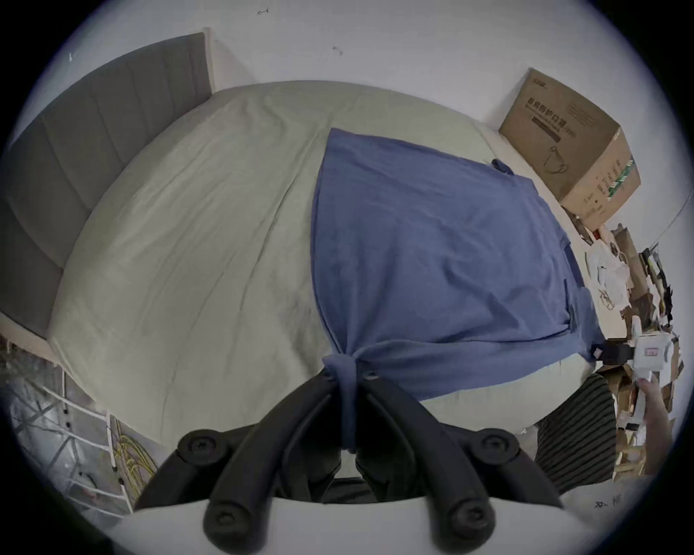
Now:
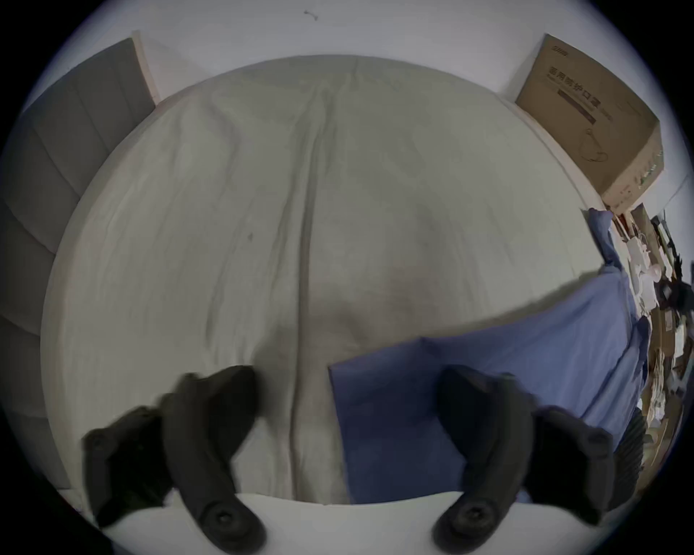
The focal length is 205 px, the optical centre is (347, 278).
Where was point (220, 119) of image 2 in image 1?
[276, 114]
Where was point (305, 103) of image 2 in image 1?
[321, 115]
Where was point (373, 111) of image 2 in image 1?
[353, 122]
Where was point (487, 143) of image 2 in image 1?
[417, 139]
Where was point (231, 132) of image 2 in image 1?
[283, 122]
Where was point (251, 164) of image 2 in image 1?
[292, 135]
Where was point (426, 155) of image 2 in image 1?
[367, 140]
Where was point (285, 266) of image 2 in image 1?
[300, 159]
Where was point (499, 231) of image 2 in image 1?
[391, 164]
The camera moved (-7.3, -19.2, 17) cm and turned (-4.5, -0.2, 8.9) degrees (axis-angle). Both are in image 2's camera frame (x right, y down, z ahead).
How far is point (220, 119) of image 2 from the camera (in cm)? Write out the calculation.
Match in image 1: (276, 114)
Lens distortion: too large to triangulate
Depth by eye ≈ 17.4 cm
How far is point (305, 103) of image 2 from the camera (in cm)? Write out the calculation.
Match in image 1: (321, 115)
Lens distortion: too large to triangulate
Depth by eye ≈ 18.5 cm
